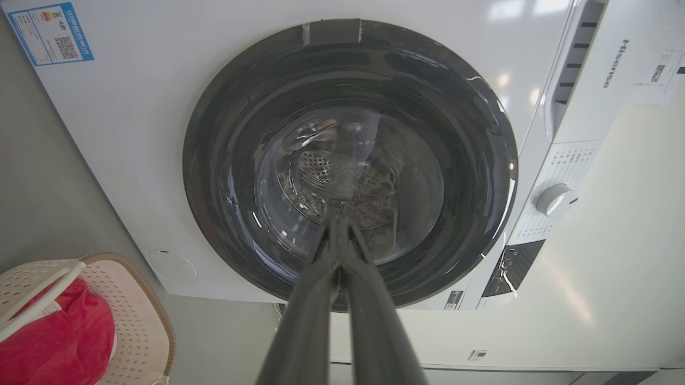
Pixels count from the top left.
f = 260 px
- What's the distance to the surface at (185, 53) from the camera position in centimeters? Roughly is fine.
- 31 cm.
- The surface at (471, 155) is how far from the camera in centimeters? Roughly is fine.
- 34 cm.
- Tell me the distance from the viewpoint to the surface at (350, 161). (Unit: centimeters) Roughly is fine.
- 41 cm.
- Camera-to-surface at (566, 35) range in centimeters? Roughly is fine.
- 27 cm.
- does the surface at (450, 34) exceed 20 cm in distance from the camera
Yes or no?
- Yes.
